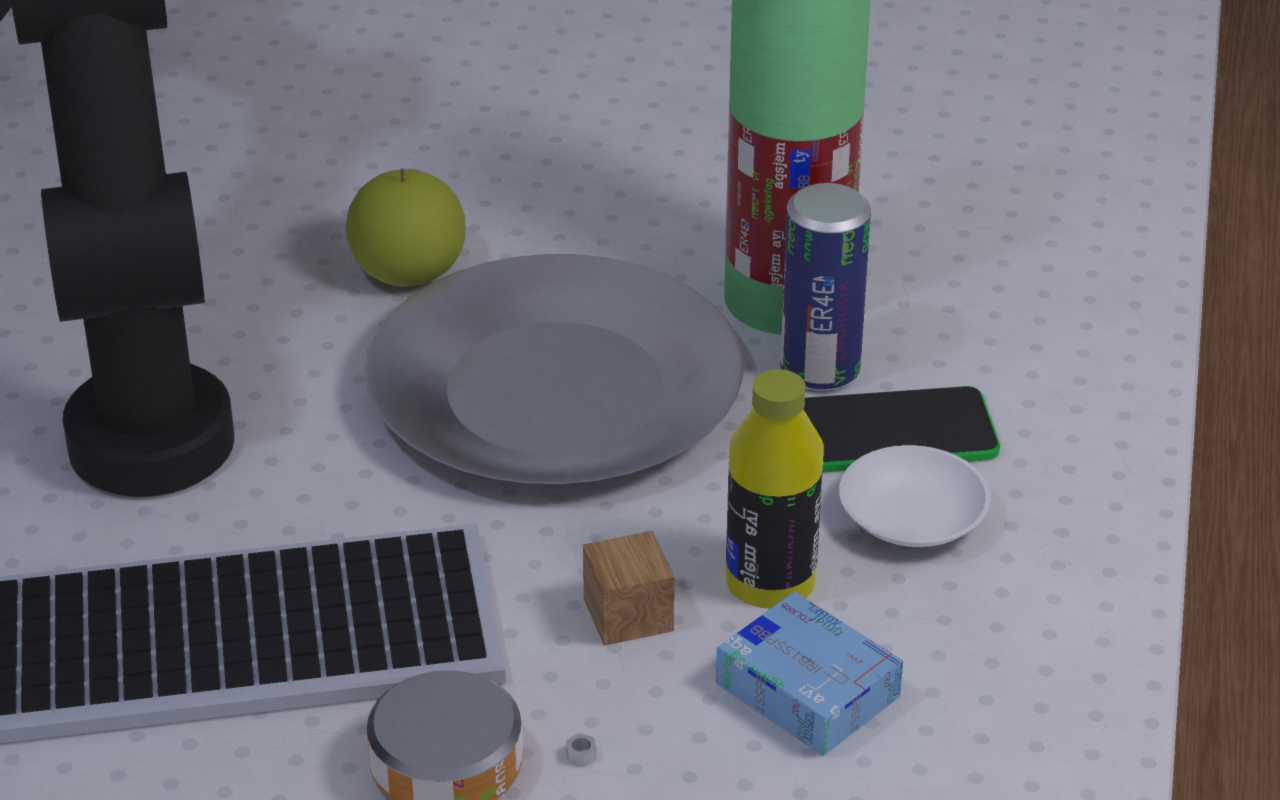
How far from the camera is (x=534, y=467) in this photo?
1.675 m

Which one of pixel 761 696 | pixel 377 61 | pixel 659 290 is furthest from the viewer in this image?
pixel 377 61

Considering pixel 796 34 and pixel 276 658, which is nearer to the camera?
pixel 276 658

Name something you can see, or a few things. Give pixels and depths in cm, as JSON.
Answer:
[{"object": "box", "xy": [809, 672], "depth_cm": 150.4}]

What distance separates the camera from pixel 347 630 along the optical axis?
155.0 cm

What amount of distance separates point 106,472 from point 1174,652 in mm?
658

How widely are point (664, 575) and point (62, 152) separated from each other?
17.10 inches

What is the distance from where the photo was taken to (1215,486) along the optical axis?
10.106 ft

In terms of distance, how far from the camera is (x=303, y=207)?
75.72 inches

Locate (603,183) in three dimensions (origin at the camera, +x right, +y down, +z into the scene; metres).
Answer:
(-0.027, -0.158, 1.948)

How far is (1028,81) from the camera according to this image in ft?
6.761

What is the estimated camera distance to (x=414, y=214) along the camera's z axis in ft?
5.898

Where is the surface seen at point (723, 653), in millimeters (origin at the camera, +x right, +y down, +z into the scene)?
(47, 144, 1519)

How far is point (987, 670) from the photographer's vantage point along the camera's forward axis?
1549 millimetres

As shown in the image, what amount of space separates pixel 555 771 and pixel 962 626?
0.870ft

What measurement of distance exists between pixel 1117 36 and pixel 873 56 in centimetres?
19.8

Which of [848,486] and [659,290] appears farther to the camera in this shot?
[659,290]

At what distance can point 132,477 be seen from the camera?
1655 millimetres
